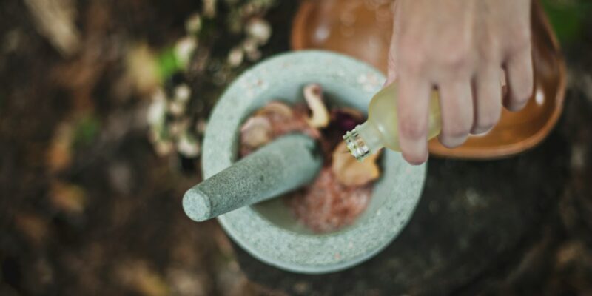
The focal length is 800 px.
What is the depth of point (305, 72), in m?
0.549
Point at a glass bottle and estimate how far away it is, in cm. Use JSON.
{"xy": [385, 124], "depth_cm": 45.3}
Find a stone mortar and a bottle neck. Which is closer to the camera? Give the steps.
Stone mortar: at (273, 214), depth: about 55.5 cm
Bottle neck: at (363, 140), depth: about 46.1 cm
Depths: 46.1 < 55.5
Closer to the camera: bottle neck
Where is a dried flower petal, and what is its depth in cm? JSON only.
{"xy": [354, 167], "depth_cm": 54.8}
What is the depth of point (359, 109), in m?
0.562
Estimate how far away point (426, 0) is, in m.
0.427
